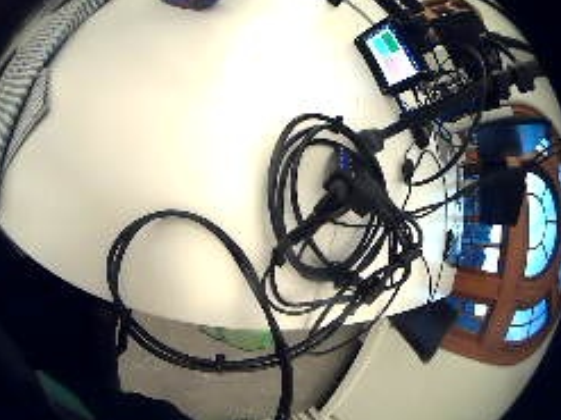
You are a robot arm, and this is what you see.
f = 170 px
The spot at pixel (239,121) or the spot at pixel (391,121): which one is nearer the camera?
Answer:
The spot at pixel (239,121)
What is the distance between the spot at pixel (246,219) and the spot at pixel (214,180), measured point to point? [cm]
Answer:
4.1 centimeters
the spot at pixel (166,73) further than 20 centimeters from cam
Answer:
No
Tell me the distance between the camera and the spot at pixel (205,157). [cm]
Answer:
12.4 centimeters
Tell me: the spot at pixel (214,180) or the spot at pixel (287,119), which is nearer the camera?
Answer:
The spot at pixel (214,180)
